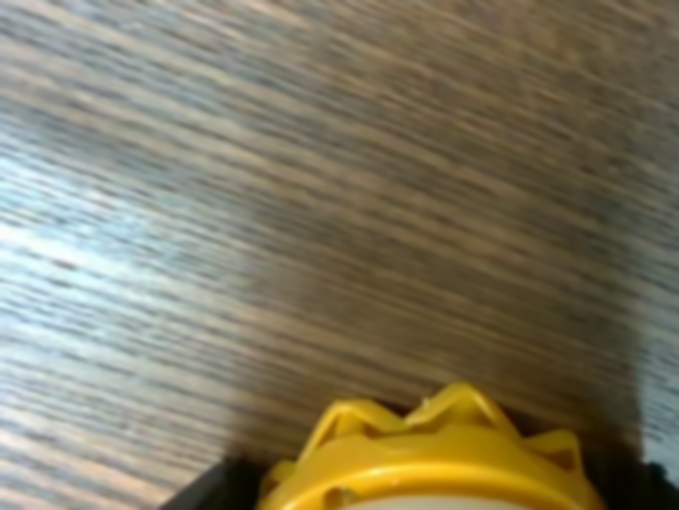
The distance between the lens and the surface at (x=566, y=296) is 3 inches.
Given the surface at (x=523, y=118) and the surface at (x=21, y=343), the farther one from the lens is the surface at (x=21, y=343).
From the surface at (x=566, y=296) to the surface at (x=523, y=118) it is 1 inch.
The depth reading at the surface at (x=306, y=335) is 3 inches.
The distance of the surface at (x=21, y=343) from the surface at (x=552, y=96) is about 3 inches.
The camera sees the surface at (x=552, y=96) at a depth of 3 inches.
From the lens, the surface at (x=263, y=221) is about 3 inches away.
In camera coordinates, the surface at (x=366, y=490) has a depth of 3 inches.
